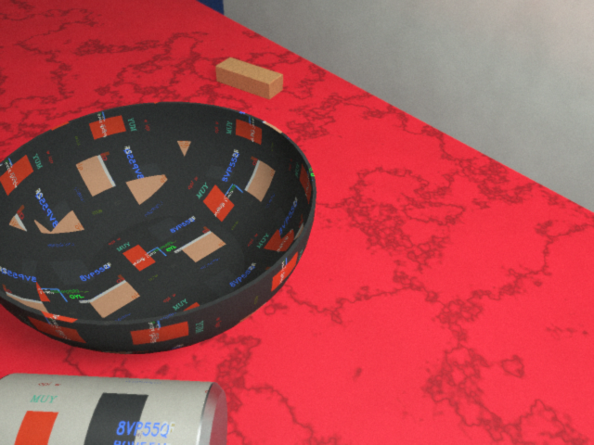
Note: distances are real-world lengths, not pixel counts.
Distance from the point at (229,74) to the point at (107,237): 26.4 centimeters
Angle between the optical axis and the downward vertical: 47 deg
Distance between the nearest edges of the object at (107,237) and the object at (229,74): 16.0 centimeters
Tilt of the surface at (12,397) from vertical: 74 deg
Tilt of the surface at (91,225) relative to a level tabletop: 37 deg
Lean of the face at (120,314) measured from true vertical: 90 deg
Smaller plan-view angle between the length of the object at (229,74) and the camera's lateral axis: 32 deg
